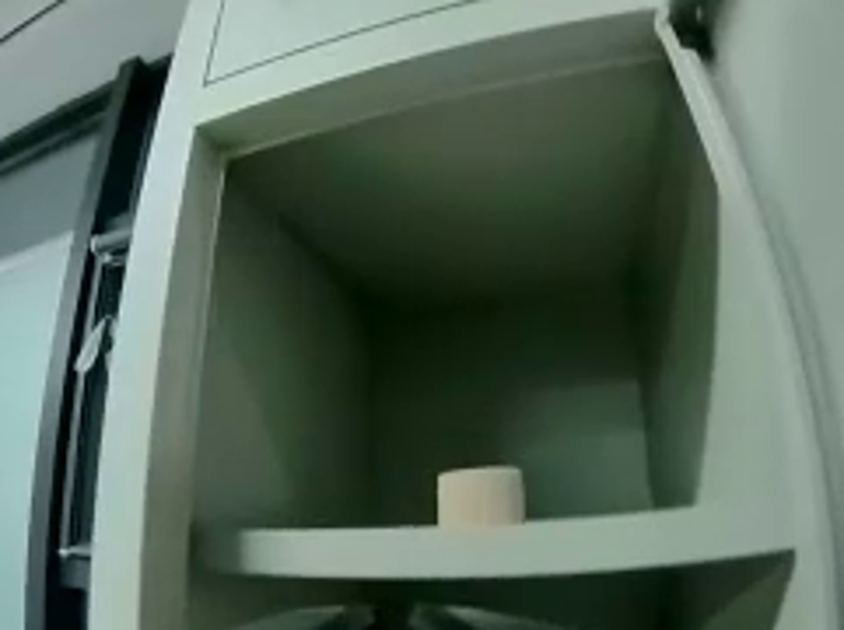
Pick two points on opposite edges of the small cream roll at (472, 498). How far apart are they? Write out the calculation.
True size: about 4.1 cm
Endpoints: (436, 498), (523, 498)
Size in the image = 523 - 436 = 87 px
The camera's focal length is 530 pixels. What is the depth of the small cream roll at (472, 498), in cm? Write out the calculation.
Depth = focal length * true size / size in the image = 530 * 4.1 / 87 = 25.0 cm
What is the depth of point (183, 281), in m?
0.249
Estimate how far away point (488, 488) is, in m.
0.237
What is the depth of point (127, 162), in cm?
146.0
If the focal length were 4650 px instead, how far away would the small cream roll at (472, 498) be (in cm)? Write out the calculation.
Depth = focal length * true size / size in the image = 4650 * 4.1 / 87 = 219.1 cm
